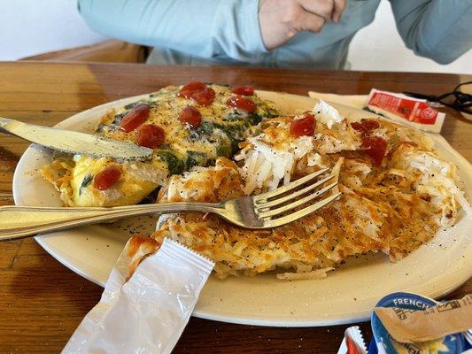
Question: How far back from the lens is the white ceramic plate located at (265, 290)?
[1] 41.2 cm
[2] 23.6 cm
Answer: 1

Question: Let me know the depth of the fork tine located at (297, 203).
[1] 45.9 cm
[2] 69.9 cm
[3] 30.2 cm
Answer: 1

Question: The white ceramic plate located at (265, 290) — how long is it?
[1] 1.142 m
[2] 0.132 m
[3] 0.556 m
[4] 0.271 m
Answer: 4

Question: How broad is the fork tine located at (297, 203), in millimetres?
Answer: 4 mm

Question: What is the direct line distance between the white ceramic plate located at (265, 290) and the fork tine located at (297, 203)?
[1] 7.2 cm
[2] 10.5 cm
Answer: 1

